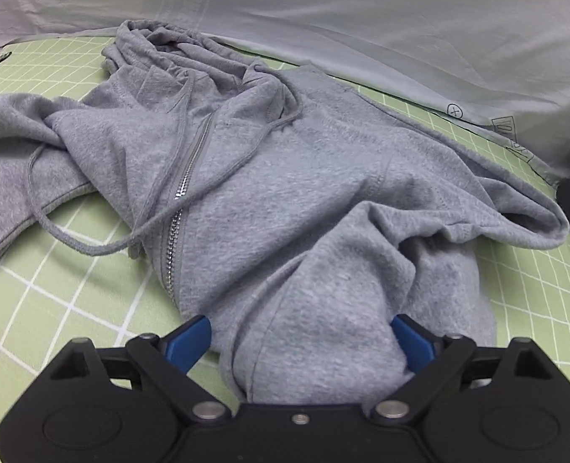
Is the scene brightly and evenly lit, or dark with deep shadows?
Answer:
Brightly and fairly evenly lit
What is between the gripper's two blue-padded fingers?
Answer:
A bunched-up part of a grey garment is between them.
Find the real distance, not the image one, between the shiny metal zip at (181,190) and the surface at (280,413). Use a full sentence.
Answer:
The Euclidean distance from the shiny metal zip at (181,190) to the surface at (280,413) measures 12.0 cm.
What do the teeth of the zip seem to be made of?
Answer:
Shiny metal
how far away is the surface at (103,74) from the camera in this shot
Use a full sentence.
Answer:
The estimated depth of the surface at (103,74) from the camera is 30.9 cm.
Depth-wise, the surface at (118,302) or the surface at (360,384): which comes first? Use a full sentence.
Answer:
Between the surface at (118,302) and the surface at (360,384), the lens is nearest to the surface at (360,384).
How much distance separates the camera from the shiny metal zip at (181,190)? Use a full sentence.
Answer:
From the viewpoint of this photo, the shiny metal zip at (181,190) is 14.8 cm away.
